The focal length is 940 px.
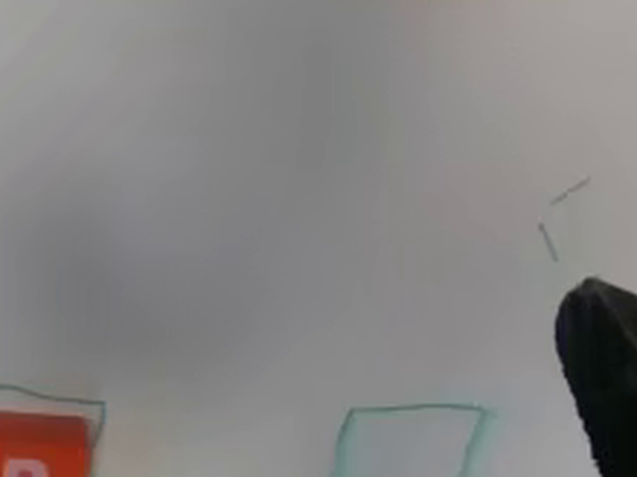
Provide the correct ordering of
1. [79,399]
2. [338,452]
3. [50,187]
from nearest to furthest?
[50,187] < [79,399] < [338,452]

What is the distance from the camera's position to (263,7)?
223 millimetres

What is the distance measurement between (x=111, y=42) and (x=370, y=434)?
5.26 inches

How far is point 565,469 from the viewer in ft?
0.994

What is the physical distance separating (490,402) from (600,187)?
0.219 feet

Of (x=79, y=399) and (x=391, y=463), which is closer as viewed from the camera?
(x=79, y=399)

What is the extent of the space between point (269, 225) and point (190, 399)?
5.3 cm

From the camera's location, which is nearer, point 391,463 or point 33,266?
point 33,266

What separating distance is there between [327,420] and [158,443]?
0.049 m

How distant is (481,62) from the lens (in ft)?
0.805

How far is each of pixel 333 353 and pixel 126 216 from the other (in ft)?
0.232

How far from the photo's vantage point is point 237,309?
24.9cm

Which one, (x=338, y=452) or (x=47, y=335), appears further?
(x=338, y=452)

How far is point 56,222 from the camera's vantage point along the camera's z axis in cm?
22.5

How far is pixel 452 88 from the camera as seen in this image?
9.67 inches

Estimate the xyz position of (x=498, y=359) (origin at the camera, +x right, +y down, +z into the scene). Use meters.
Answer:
(0.050, 0.035, 0.279)

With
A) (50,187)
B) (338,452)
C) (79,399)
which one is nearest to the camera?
(50,187)

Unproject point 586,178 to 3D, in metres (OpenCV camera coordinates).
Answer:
(0.068, -0.015, 0.266)

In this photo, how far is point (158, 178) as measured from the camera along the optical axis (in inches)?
9.02

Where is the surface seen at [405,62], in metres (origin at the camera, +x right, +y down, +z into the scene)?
(0.019, -0.041, 0.239)

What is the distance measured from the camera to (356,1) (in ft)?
0.755

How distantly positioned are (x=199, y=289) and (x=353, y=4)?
0.078 m

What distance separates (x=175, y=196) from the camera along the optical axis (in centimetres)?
23.2
